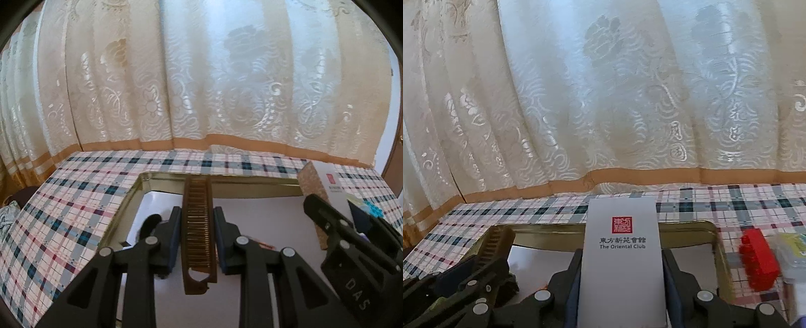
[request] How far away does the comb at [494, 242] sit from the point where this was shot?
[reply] approx. 160 mm
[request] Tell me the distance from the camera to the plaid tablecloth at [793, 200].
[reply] approx. 240 mm
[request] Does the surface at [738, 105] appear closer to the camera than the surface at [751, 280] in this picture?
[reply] no
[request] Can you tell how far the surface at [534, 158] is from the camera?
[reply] approx. 397 mm
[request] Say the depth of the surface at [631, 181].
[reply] approx. 383 mm
